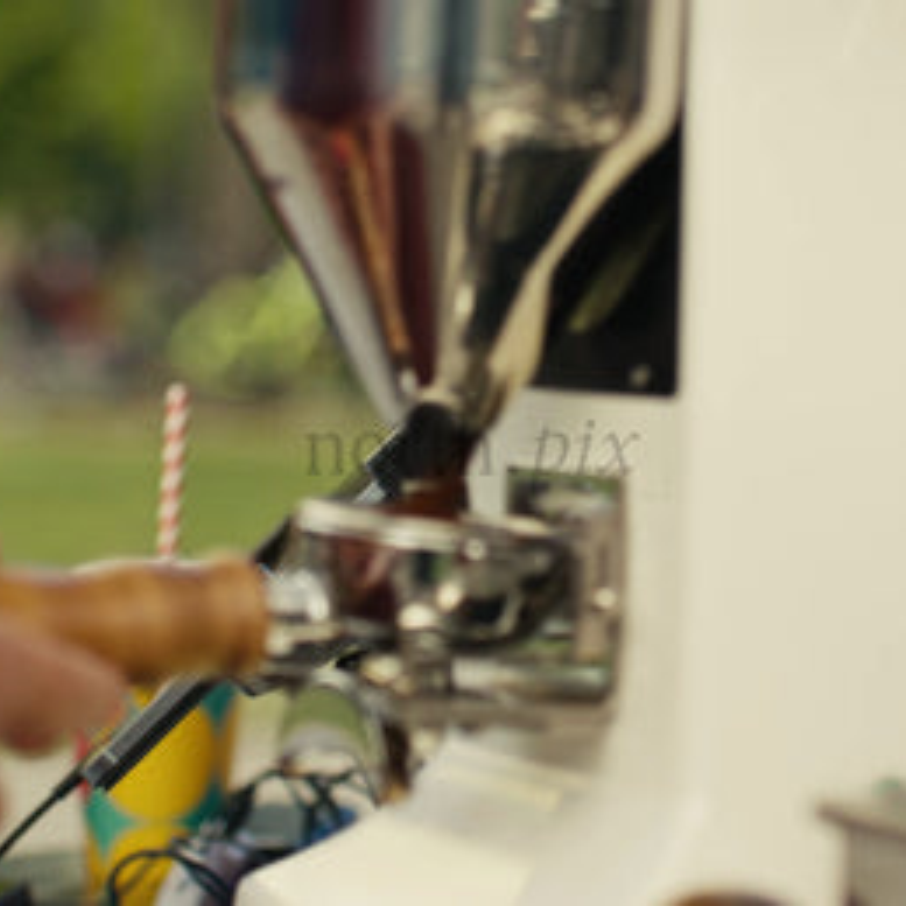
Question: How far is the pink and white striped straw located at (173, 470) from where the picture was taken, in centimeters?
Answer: 125.1 cm.

